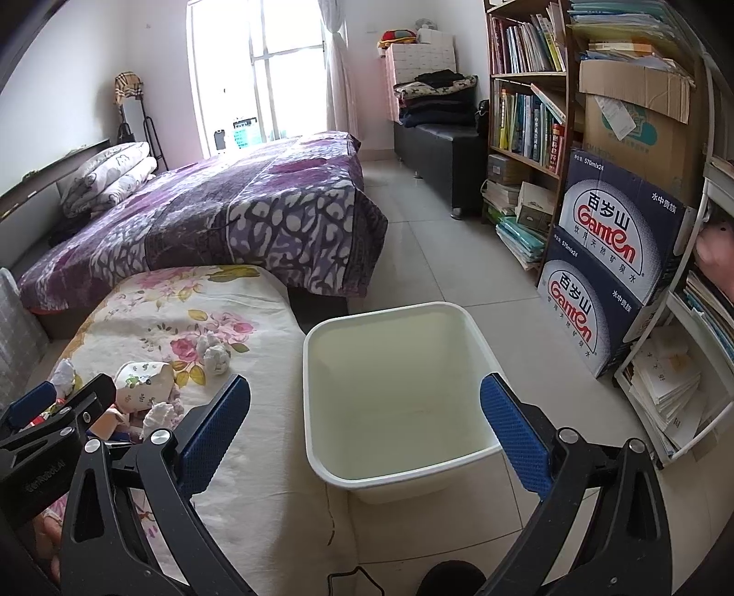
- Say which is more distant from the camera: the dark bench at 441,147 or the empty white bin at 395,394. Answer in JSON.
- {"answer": "dark bench"}
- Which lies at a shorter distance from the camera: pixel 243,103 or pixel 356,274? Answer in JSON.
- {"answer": "pixel 356,274"}
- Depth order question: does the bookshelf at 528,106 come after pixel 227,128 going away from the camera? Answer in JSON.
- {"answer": false}
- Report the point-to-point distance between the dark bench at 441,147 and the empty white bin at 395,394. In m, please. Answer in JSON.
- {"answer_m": 1.103}
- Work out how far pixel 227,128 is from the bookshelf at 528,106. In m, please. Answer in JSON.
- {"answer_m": 2.611}
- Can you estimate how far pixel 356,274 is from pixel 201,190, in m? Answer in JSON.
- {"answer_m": 0.565}
